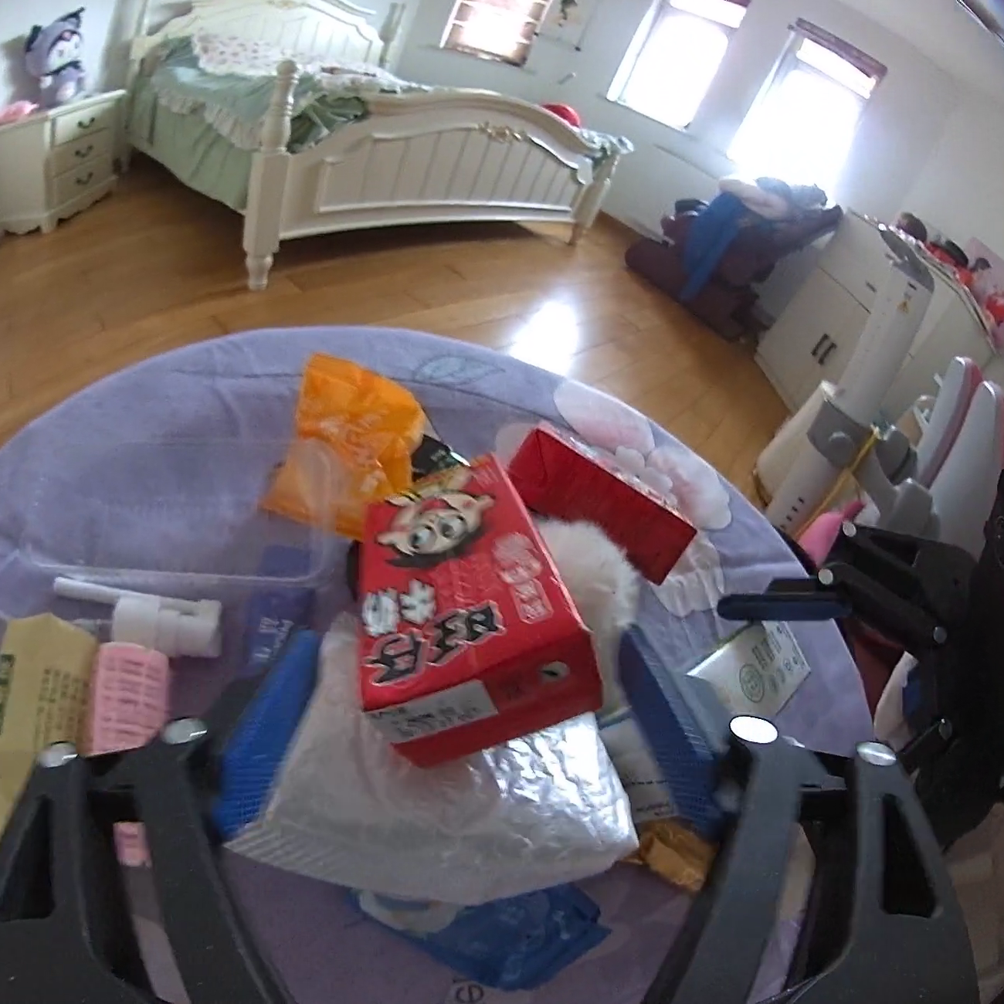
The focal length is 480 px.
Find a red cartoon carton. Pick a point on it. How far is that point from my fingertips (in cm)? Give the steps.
Where the fingertips would meet: pixel (461, 641), depth ≈ 13.1 cm
Red cartoon carton: pixel (474, 611), depth ≈ 11.0 cm
Forward = object depth − fingertip depth = 11.0 − 13.1 = -2.1 cm
Right of the fingertips ≈ 0.3 cm
Down from the fingertips ≈ -1.3 cm
Total distance = √(forward² + right² + down²) = √((-2.1)² + 0.3² + (-1.3)²) = 2.5 cm
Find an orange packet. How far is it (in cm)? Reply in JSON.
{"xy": [351, 432], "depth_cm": 19.2}
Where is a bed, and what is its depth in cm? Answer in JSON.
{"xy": [381, 154], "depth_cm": 115.3}
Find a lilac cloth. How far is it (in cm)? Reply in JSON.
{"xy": [72, 478], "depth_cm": 16.3}
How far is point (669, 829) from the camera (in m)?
0.145
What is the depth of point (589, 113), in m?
2.457
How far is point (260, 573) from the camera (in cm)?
18.0
